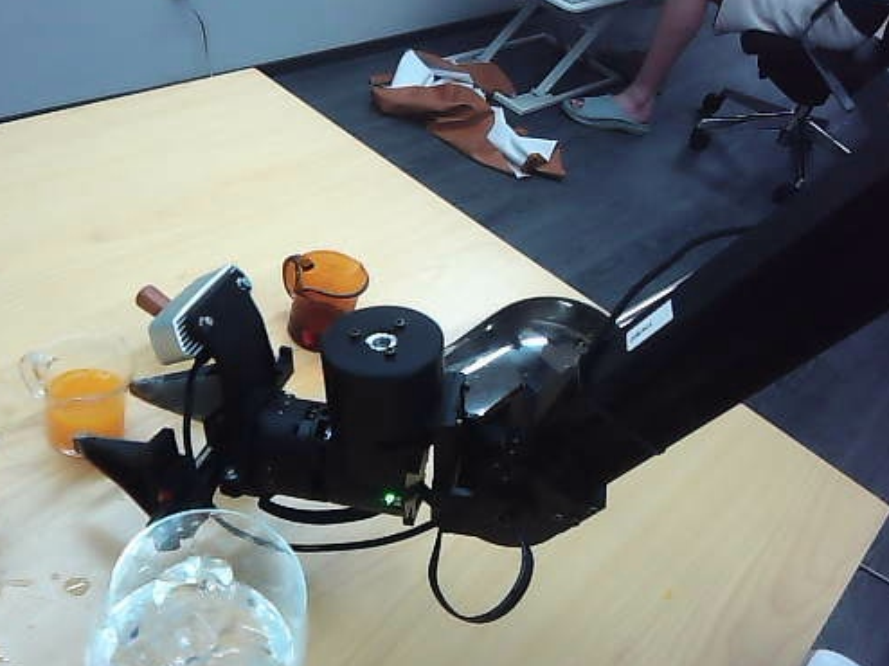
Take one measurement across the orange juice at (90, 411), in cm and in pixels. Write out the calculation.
Actual size ~ 4.8 cm
Edges: (45, 411), (123, 411)
Apparent size = 123 - 45 = 78 px
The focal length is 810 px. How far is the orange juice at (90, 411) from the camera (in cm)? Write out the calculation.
Depth = focal length * actual size / apparent size = 810 * 4.8 / 78 = 49.8 cm
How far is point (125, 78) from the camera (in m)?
2.331
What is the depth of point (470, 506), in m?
0.412
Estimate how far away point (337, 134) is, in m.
0.922
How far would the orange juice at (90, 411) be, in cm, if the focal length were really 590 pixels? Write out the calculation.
Depth = focal length * actual size / apparent size = 590 * 4.8 / 78 = 36.3 cm
